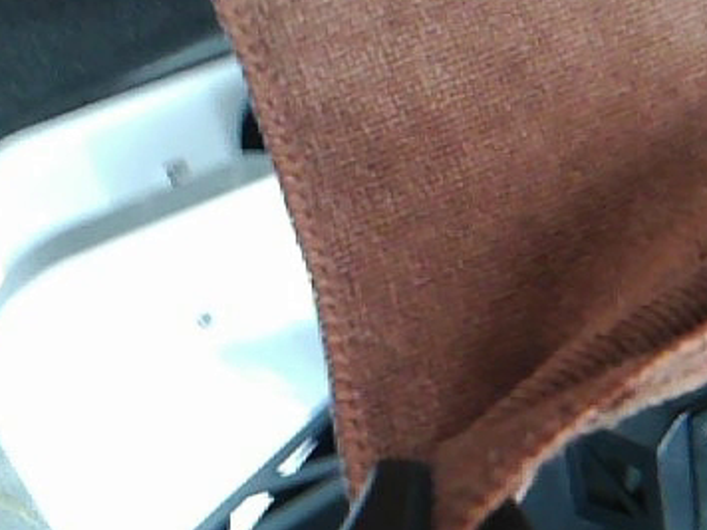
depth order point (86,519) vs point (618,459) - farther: point (86,519)
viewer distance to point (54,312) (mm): 457
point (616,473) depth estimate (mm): 338
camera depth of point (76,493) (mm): 519
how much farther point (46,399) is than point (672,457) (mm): 183
